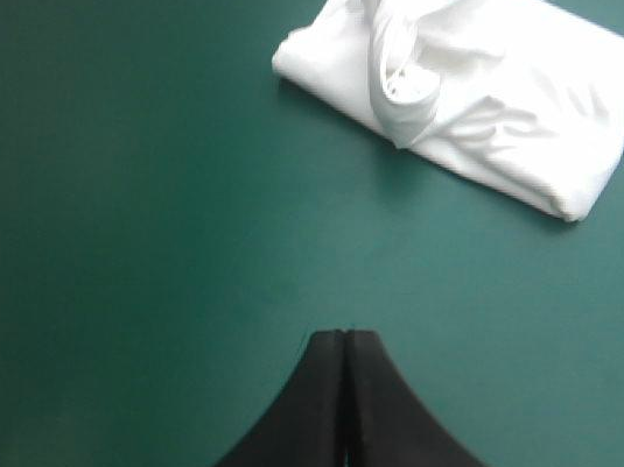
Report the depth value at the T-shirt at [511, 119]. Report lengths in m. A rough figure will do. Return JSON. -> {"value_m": 0.42}
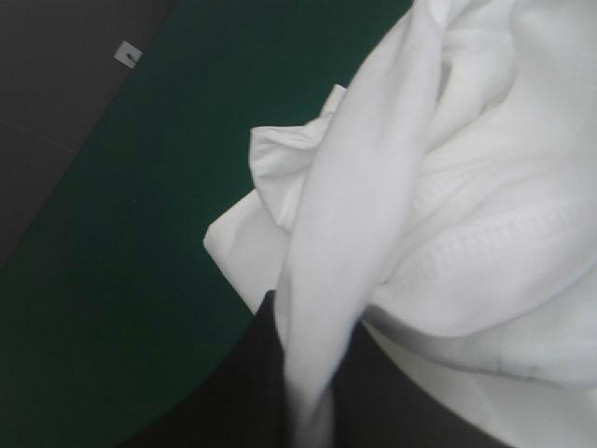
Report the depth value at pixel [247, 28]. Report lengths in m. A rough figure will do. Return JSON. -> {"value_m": 0.44}
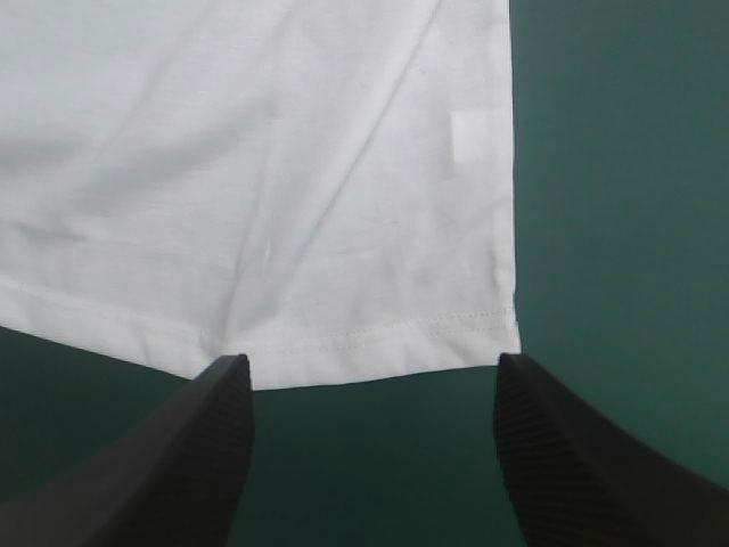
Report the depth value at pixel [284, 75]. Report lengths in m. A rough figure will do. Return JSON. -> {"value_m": 0.23}
